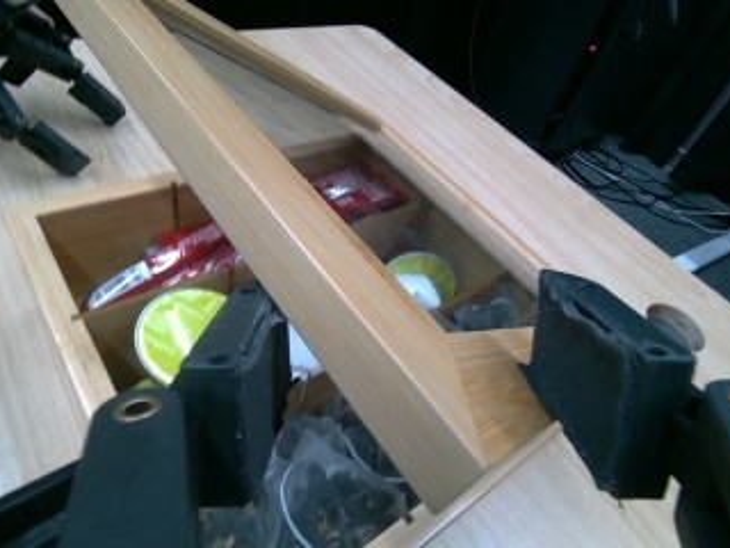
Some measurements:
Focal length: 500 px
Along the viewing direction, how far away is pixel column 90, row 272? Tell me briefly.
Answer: Roughly 11.0 inches from the viewpoint.
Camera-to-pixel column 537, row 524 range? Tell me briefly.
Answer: Maybe 10.4 inches.
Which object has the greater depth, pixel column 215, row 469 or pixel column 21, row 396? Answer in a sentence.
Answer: Pixel column 21, row 396 sits farther back.
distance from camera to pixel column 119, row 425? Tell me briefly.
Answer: Depth: 2.4 inches.
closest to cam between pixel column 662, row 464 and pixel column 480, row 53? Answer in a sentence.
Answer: Pixel column 662, row 464 is in front.
